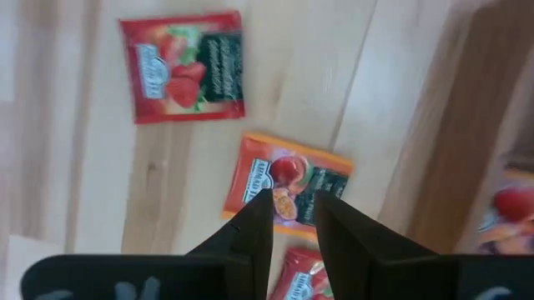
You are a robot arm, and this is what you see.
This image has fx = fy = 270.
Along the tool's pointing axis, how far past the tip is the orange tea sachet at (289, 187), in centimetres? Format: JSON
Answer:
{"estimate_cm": 6.8}
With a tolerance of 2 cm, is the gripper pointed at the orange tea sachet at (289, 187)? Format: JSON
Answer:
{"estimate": false}
